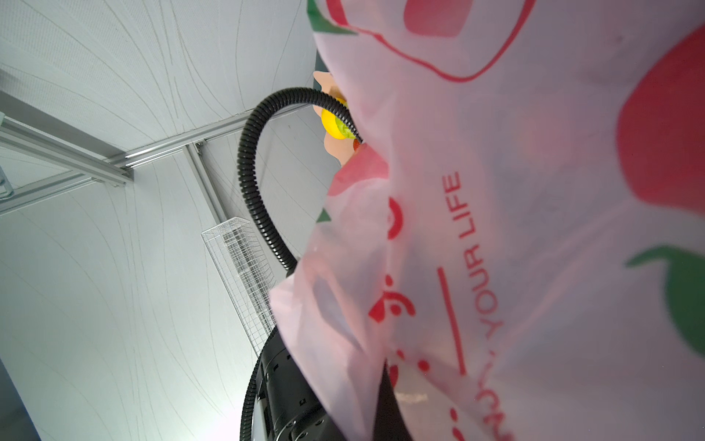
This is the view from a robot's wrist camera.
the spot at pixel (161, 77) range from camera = 0.48 meters.
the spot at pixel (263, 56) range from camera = 0.56 meters.
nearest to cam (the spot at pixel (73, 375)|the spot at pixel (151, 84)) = The spot at pixel (151, 84).
